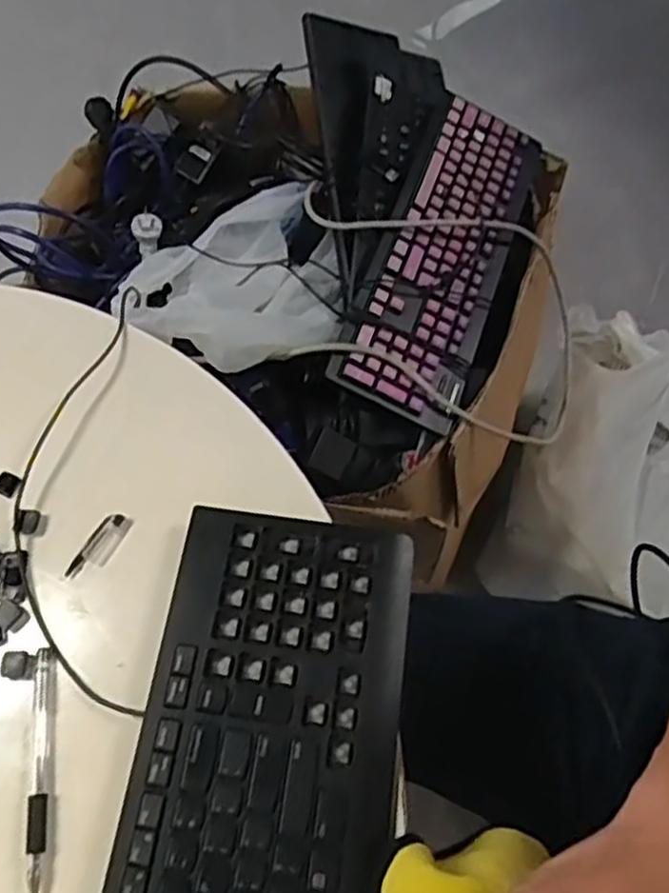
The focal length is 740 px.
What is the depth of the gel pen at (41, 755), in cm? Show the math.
Edges: (43, 647), (37, 892)
Physical span across the view: about 14.1 cm
Span in the image = sqrt((43 - 37)^2 + (892 - 647)^2) = 245 px
Distance from the camera = focal length * physical span / span in the image = 740 * 14.1 / 245 = 42.6 cm
